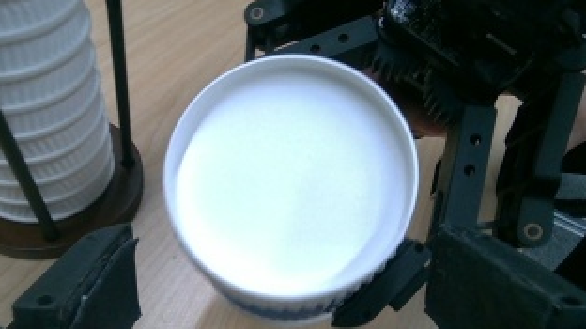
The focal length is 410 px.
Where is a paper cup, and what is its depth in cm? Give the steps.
Pixel: (292, 162)
Edges: (203, 269), (381, 91)
Size in the image = sqrt((381 - 203)**2 + (269 - 91)**2) = 252 px
Real size ~ 7.4 cm
Depth = focal length * real size / size in the image = 410 * 7.4 / 252 = 12.0 cm
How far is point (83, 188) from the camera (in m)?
0.217
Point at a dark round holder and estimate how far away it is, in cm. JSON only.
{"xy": [15, 239], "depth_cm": 21.3}
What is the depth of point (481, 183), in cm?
12.8
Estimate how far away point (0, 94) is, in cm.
15.4
